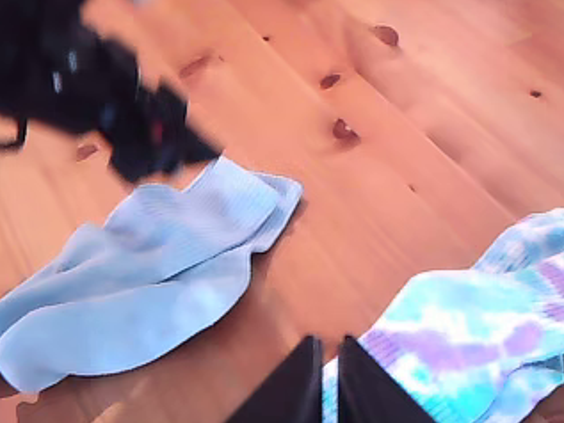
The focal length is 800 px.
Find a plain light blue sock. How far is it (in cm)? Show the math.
Location: (148, 278)
Edges: (3, 375), (285, 179)
Size in the image = sqrt((285 - 3)^2 + (375 - 179)^2) = 343 px
Physical size ≈ 23.5 cm
Depth = focal length * physical size / size in the image = 800 * 23.5 / 343 = 54.8 cm
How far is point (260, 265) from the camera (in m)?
0.545
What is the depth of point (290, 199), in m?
0.582
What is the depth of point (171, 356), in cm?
49.0
